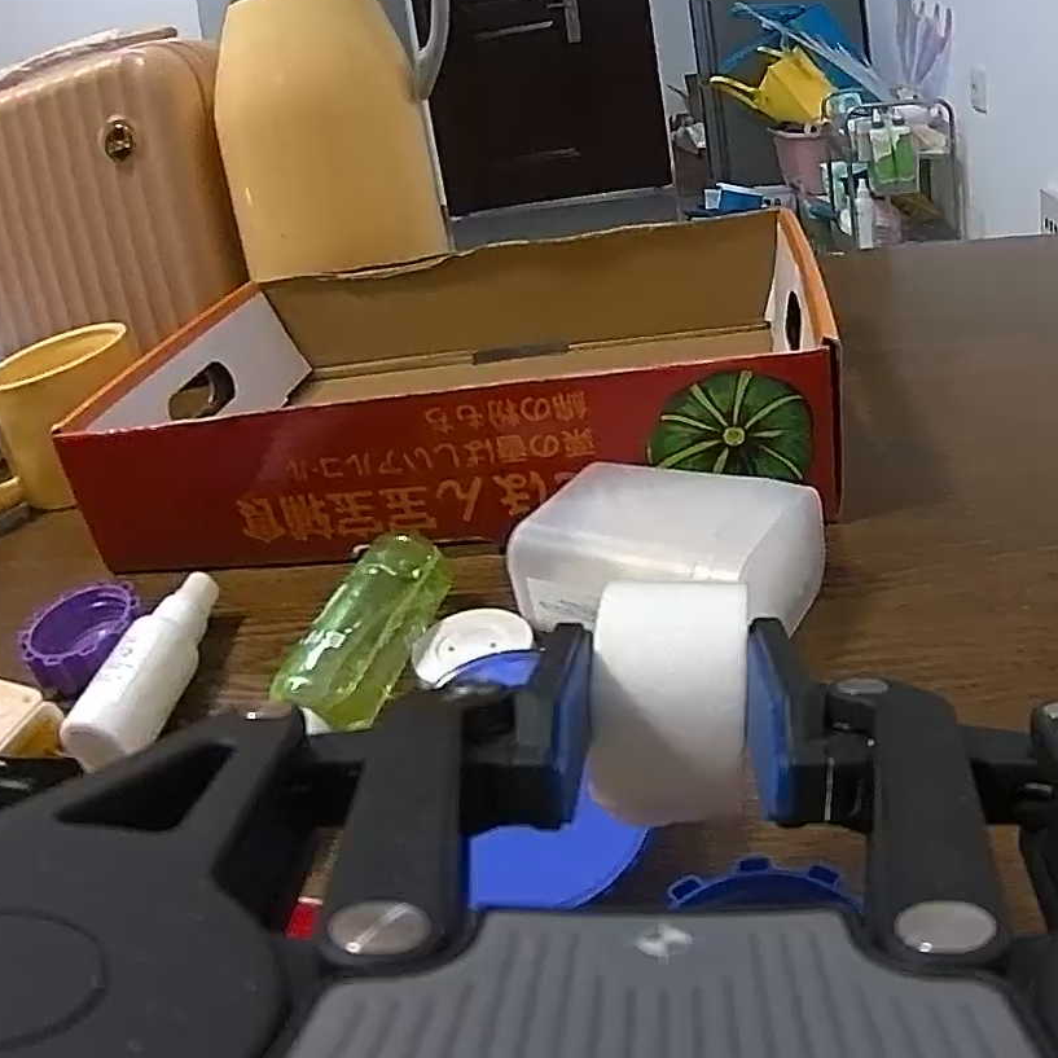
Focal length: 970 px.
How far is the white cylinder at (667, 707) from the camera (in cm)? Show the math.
Actual span ≈ 3.6 cm
Endpoints: (664, 822), (672, 582)
Apparent span = √((672 - 664)² + (822 - 582)²) = 240 px
Depth = focal length · actual span / apparent span = 970 · 3.6 / 240 = 14.6 cm
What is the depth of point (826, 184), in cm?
249.8
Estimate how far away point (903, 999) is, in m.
0.049
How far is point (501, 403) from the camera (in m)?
0.335
